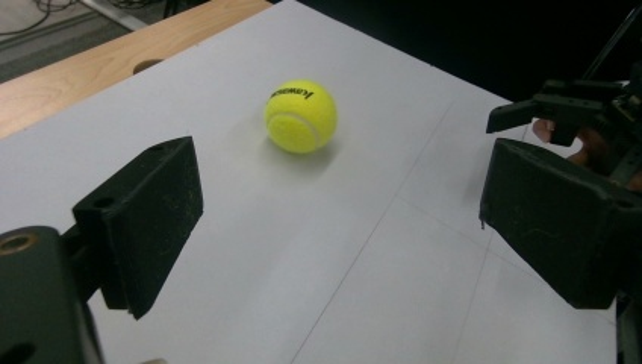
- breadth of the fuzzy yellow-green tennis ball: 6.2 cm
